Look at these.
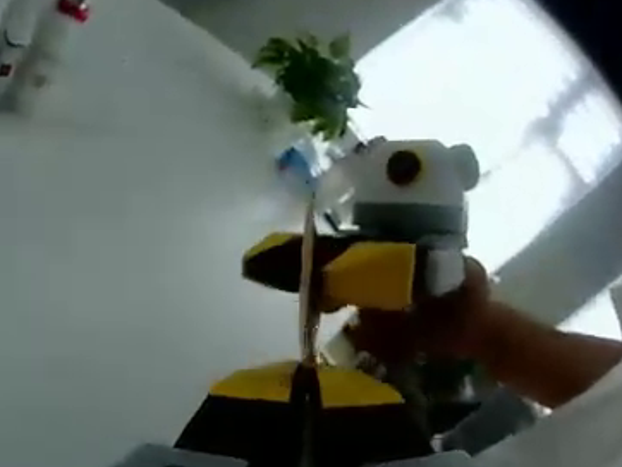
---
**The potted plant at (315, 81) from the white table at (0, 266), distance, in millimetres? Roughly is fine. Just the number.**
981

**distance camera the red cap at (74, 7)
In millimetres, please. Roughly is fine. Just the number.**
253

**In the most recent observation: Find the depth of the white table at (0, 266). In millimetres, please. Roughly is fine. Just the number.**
204

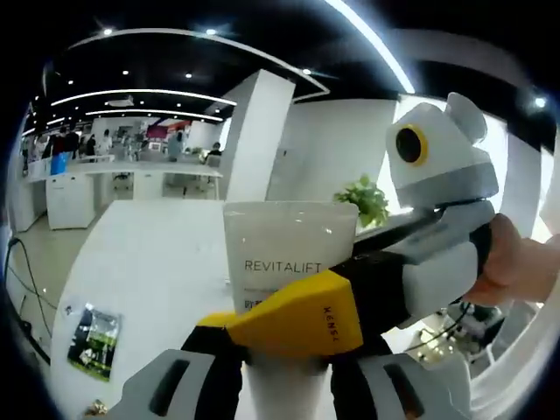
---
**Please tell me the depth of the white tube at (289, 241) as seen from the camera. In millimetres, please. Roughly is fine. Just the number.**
72

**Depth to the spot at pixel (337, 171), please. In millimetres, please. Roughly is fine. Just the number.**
2724

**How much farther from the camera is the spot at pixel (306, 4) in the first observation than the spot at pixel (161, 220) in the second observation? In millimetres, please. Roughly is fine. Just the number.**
1719

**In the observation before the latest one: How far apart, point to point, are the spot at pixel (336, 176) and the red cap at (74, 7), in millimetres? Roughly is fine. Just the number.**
821

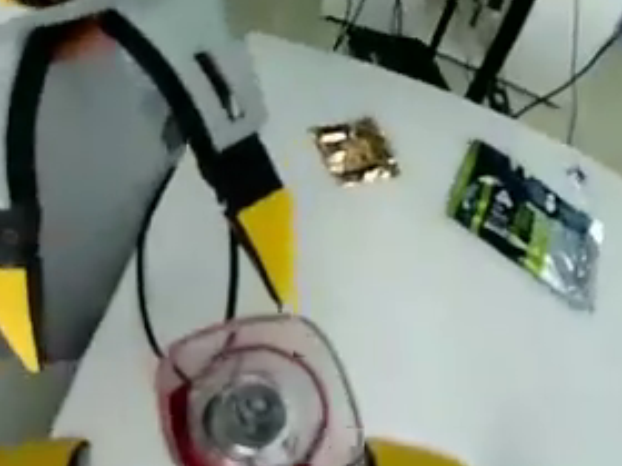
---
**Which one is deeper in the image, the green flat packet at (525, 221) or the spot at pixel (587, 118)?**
spot at pixel (587, 118)

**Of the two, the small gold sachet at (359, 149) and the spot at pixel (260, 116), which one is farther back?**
small gold sachet at (359, 149)

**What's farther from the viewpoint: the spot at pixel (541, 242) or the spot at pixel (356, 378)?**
spot at pixel (541, 242)

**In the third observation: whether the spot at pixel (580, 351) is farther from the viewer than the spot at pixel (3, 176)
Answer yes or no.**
Yes.

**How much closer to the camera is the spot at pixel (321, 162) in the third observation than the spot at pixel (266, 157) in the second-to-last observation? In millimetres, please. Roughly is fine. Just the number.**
2373

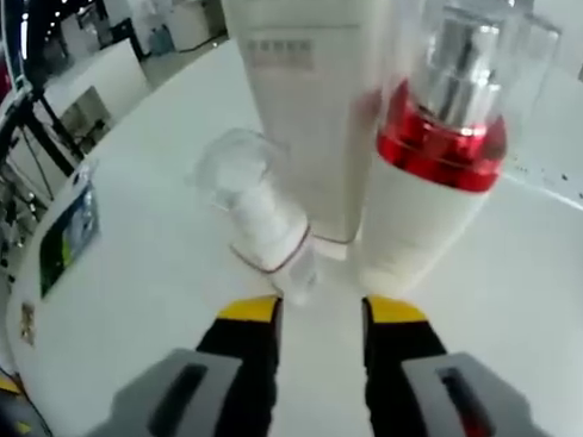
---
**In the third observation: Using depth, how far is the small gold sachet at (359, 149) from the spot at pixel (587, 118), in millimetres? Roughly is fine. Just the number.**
2186

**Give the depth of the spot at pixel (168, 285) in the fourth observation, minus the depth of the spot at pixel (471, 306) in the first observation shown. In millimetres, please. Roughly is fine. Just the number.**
-53

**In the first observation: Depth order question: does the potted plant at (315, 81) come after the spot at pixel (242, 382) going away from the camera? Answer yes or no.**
Yes.

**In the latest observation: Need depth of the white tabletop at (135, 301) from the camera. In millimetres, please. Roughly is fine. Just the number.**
178

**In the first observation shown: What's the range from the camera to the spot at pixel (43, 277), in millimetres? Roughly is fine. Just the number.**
238

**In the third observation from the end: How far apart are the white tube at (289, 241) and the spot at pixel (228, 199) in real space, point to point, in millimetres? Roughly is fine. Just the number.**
2765

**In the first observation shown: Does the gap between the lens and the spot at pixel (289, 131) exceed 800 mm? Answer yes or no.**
Yes.

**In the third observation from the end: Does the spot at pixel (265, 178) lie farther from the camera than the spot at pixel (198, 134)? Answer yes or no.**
No.

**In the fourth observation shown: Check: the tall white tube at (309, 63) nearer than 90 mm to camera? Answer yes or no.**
Yes.

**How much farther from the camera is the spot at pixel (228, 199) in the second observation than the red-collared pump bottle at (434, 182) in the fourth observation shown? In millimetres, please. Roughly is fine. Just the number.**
2591

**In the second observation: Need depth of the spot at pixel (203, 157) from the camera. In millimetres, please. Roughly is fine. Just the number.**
3700

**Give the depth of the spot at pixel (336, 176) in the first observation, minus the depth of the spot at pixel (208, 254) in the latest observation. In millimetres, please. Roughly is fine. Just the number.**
819

